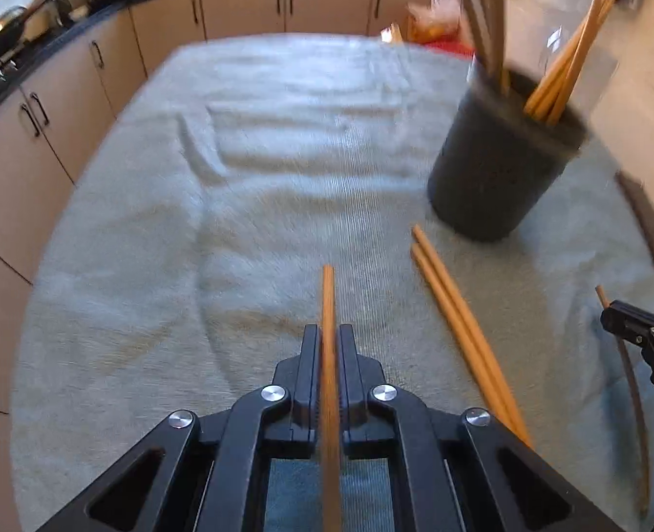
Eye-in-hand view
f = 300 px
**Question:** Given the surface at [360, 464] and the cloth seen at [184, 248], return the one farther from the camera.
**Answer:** the cloth seen at [184, 248]

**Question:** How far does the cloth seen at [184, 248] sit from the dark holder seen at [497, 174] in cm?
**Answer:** 18.5 cm

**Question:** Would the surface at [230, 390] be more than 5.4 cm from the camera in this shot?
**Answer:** yes

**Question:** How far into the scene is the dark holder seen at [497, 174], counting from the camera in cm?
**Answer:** 13.9 cm

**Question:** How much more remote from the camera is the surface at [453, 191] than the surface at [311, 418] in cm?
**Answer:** 9.9 cm

